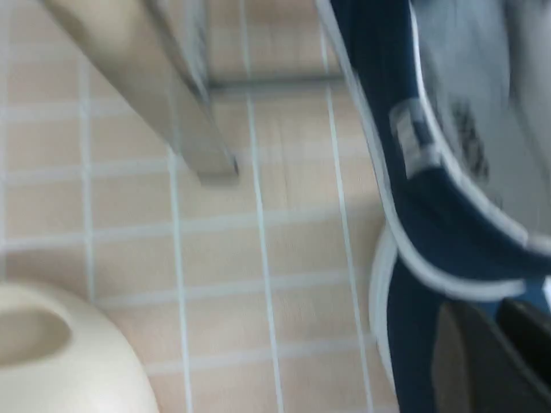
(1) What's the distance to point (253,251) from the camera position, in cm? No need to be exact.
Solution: 29 centimeters.
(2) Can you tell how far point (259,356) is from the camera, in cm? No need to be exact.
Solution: 28 centimeters.
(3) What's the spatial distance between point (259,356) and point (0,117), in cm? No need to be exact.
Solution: 21 centimeters.
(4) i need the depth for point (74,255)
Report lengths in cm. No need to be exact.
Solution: 29 centimeters.
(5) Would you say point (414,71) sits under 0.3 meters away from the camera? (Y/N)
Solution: Y.
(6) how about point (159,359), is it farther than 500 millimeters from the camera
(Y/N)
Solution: N.
